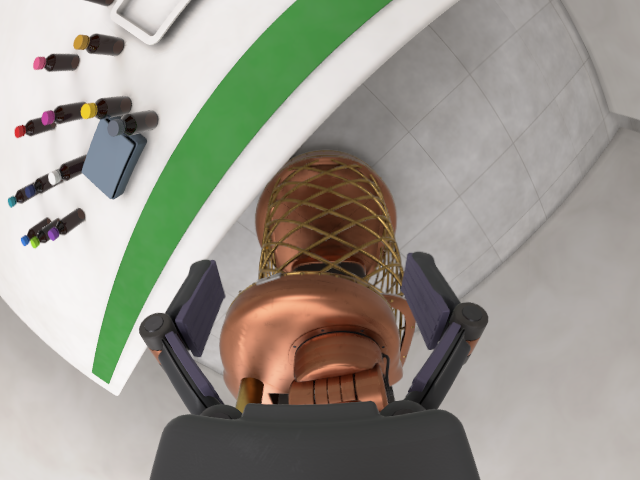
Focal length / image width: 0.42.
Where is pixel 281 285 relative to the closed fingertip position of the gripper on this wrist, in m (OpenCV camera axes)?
(-0.057, 0.054, 0.282)

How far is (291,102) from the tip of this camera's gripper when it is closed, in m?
0.284

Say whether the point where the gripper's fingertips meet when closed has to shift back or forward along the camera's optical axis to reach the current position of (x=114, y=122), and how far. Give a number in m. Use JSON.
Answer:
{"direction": "forward", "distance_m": 0.104}

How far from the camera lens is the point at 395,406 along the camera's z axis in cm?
6.0

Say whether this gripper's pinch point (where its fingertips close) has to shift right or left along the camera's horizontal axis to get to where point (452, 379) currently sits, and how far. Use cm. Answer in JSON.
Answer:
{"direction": "right", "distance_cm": 4.9}

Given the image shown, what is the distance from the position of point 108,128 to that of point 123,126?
0.021 meters

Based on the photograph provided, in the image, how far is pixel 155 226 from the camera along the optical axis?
1.340 feet

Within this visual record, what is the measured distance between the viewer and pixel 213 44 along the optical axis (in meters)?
0.280

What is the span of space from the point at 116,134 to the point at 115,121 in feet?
0.056

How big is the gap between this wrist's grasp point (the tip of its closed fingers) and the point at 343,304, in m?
0.283

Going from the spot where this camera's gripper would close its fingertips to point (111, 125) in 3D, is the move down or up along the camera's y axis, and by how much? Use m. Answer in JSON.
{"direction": "up", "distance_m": 0.162}

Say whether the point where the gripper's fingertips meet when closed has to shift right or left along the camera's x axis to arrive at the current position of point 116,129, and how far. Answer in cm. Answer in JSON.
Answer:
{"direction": "left", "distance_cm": 24.9}

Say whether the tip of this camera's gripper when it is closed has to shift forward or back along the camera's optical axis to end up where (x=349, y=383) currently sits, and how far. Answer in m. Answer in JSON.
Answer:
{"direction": "forward", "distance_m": 0.214}

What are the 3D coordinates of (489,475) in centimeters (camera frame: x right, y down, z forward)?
(70.8, 98.3, 63.6)

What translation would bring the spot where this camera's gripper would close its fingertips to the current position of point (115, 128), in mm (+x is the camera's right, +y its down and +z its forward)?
(-250, -157, 108)

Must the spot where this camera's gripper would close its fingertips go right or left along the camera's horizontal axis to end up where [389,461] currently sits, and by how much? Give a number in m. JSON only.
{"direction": "right", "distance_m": 0.018}

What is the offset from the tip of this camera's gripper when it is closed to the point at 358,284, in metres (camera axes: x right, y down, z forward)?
(0.070, 0.058, 0.315)

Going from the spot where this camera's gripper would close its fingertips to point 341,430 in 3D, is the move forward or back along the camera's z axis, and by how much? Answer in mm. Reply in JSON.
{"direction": "back", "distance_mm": 90}

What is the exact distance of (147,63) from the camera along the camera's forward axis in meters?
0.281
